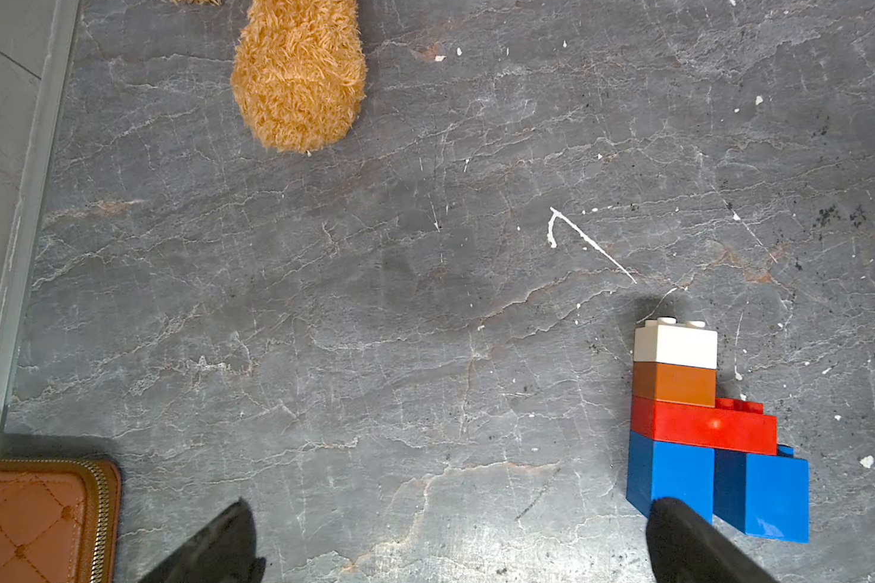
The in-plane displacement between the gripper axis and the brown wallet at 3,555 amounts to 9.6 inches to the left and 4.9 inches down.
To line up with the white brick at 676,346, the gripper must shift right.
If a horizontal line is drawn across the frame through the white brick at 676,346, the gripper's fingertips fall below it.
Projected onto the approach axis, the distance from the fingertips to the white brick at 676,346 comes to 4.8 inches.
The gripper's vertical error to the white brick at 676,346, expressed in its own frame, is 1.1 inches down.
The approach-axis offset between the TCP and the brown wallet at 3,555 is 2.9 inches.
